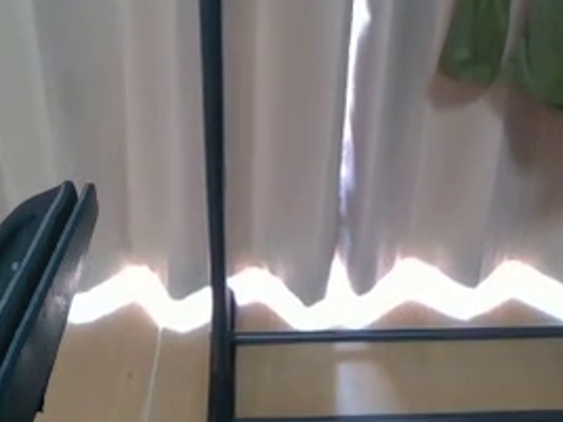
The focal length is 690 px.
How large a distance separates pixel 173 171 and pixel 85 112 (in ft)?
0.461

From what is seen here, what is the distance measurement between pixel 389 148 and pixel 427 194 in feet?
0.390

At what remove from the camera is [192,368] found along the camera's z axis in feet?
3.329

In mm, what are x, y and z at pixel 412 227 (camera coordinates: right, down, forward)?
(204, 25, 1082)

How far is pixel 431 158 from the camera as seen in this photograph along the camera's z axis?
101.0cm

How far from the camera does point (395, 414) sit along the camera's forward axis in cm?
94.4

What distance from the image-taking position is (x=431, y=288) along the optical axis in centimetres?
111.9

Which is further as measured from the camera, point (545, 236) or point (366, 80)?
point (545, 236)

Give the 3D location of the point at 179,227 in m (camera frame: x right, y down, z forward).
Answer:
(-0.152, 0.024, 1.034)

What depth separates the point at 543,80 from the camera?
2.641 feet

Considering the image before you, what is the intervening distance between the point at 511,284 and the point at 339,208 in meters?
0.329

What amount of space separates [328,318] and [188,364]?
0.232 meters

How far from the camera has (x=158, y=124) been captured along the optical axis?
3.095ft

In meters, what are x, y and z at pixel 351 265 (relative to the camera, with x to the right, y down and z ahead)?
(0.109, 0.084, 1.079)

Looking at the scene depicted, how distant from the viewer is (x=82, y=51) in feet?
2.907

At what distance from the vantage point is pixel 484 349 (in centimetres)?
104.4

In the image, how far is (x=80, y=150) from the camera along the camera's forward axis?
3.164 feet

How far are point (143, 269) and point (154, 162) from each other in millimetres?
217

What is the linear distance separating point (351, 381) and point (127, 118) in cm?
49.0

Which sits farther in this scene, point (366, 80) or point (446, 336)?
point (446, 336)
